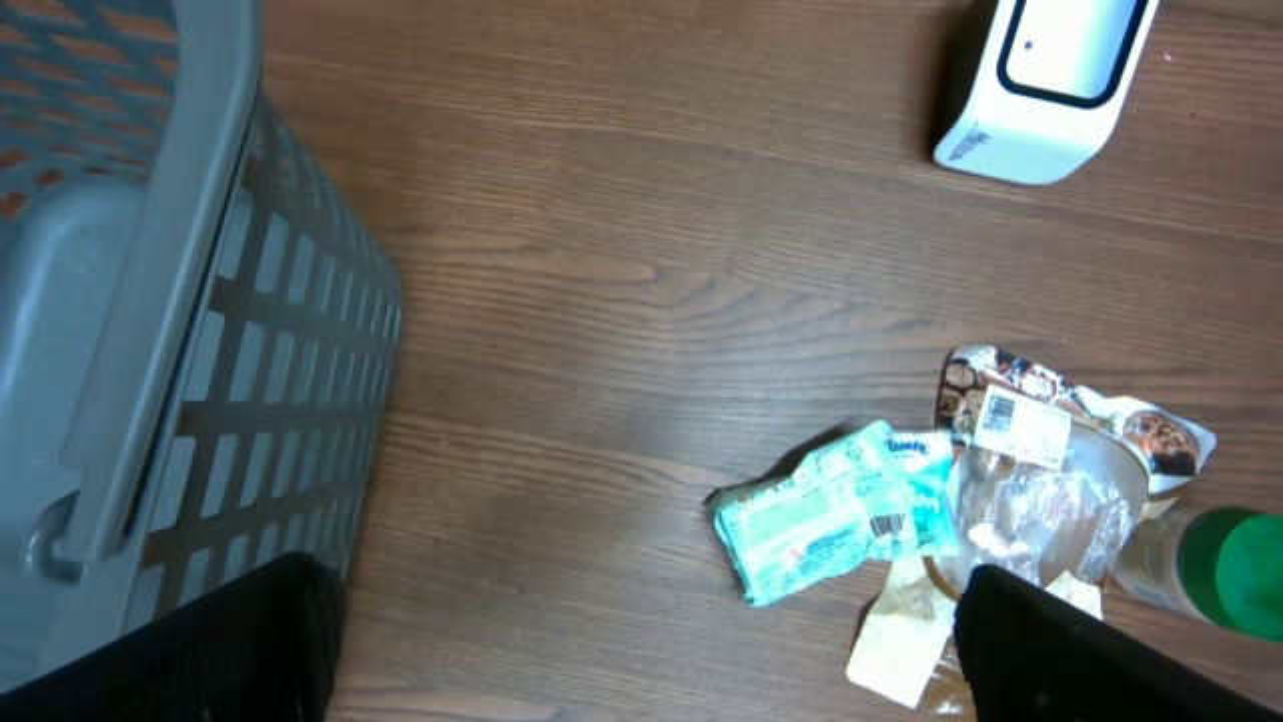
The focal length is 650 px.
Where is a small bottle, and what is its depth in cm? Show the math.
Location: (1199, 558)
Opposite edges: (1195, 616), (1217, 508)
Apparent size = sqrt((1217 - 1195)^2 + (616 - 508)^2) = 110 px
Real size: about 6.1 cm
Depth = focal length * real size / apparent size = 650 * 6.1 / 110 = 36.0 cm
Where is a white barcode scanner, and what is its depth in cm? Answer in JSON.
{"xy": [1049, 51], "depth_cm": 37.5}
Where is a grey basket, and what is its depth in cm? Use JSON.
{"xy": [203, 283], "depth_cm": 15.4}
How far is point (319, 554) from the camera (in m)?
0.32
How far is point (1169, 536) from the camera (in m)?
0.38
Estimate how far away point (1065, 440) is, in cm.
38.9
